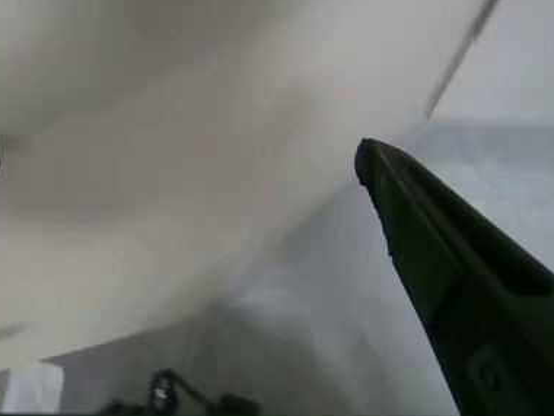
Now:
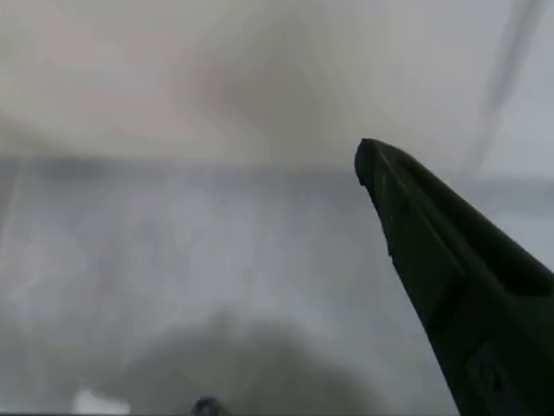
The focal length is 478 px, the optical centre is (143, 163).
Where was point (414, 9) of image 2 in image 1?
out of view
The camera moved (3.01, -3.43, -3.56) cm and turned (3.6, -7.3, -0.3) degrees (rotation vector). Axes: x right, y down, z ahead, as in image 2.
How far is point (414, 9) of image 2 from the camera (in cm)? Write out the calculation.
In image 1: out of view, so can't triangulate
Depth ≈ 26.9 cm
